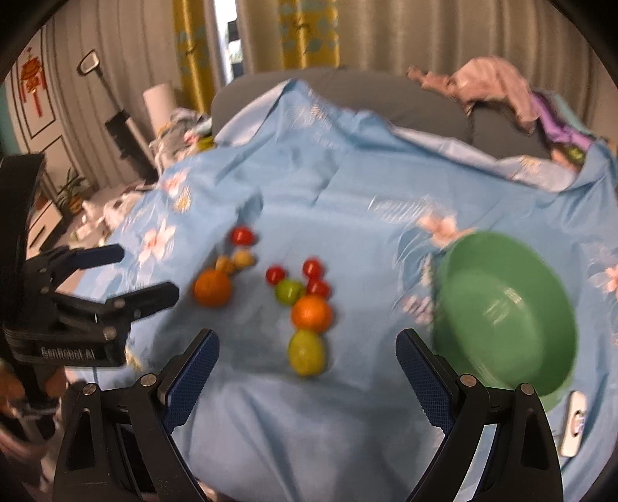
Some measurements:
The empty green bowl at pixel (506, 317) sits 8.9 inches from the camera.
The real-world distance between the empty green bowl at pixel (506, 317) and the yellow-green fruit at pixel (306, 352) is approximately 10.3 inches.
Measured from the camera, the farther of the grey sofa at pixel (386, 89) and the yellow-green fruit at pixel (306, 352) is the grey sofa.
The distance from the grey sofa at pixel (386, 89) to pixel (393, 404) is 25.7 inches.
In terms of distance to the camera, between pixel (288, 456) and pixel (409, 260) the larger belongs to pixel (409, 260).
